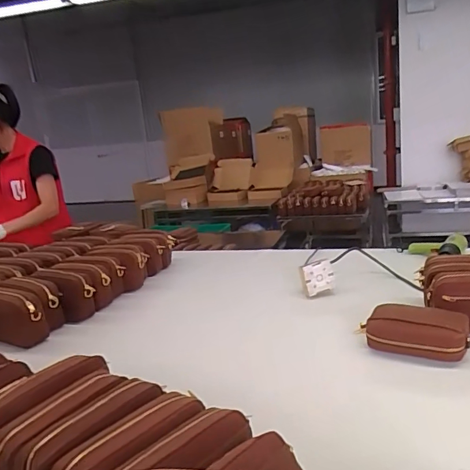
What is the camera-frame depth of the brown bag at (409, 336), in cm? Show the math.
Edge pixels: (362, 325), (469, 343)
Actual span across the line of sight: about 22.2 cm
Span in the image = sqrt((469 - 362)^2 + (343 - 325)^2) = 109 px
Focal length: about 440 px
Distance = focal length * actual span / span in the image = 440 * 22.2 / 109 = 89.6 cm
